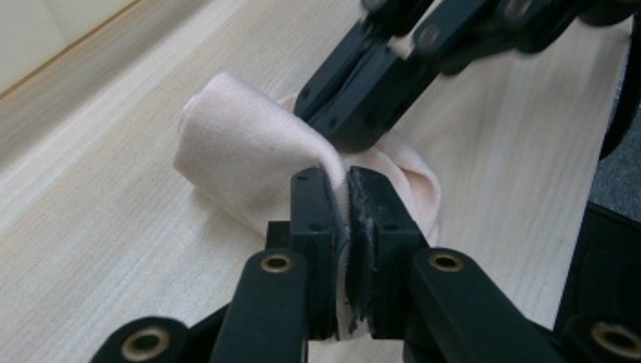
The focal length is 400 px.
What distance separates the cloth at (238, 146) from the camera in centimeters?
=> 10 cm.
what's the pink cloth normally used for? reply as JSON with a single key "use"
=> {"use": "wiping or drying things"}
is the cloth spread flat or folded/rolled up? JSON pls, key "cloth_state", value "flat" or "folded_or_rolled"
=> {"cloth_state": "folded_or_rolled"}
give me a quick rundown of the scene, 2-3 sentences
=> A pale pink cloth sits on a light wood-grain surface. The black gripper in the foreground has its jaws around the cloth's edge, and a second black gripper reaches in from the top right and is also at the cloth. Some dark flooring and black objects show past the edge of the surface on the right.
